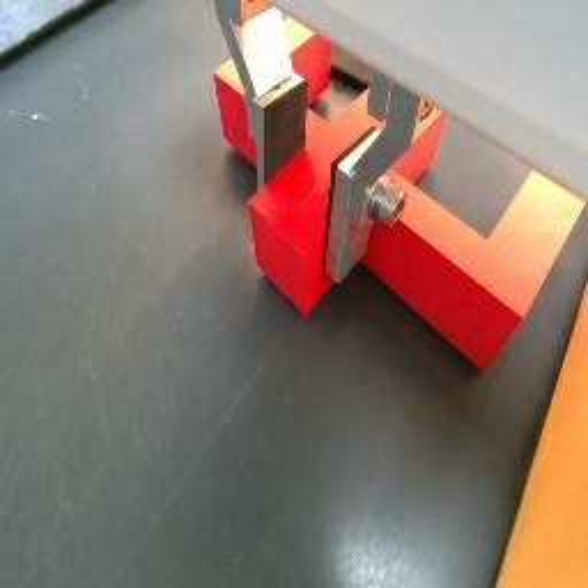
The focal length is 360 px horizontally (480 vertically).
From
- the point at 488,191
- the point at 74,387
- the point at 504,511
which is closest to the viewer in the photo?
the point at 504,511

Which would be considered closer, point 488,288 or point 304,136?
point 488,288

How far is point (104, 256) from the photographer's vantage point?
0.173m

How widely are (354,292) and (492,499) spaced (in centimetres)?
7.6

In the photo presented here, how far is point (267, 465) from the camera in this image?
0.128 metres

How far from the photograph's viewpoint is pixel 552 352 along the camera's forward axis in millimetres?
143

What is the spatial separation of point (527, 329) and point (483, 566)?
0.244 feet

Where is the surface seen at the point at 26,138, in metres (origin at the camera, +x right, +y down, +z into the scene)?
(-0.157, -0.071, 0.215)

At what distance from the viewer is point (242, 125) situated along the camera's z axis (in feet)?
0.612

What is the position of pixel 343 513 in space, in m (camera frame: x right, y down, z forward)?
(0.019, 0.055, 0.120)

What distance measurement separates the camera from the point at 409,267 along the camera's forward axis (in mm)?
148

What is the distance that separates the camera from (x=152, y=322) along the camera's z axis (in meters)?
0.155

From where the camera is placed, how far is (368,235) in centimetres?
14.5

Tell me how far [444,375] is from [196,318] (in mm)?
103

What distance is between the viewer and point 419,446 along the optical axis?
129 mm

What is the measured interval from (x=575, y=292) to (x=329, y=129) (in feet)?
0.394

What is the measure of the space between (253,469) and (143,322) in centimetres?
6.9

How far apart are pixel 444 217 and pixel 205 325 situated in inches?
4.05

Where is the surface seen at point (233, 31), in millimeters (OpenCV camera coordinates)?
(-18, -68, 122)

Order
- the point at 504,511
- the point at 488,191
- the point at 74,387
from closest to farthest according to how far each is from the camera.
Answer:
the point at 504,511, the point at 74,387, the point at 488,191

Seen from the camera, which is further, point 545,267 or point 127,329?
point 127,329

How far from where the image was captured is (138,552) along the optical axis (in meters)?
0.117
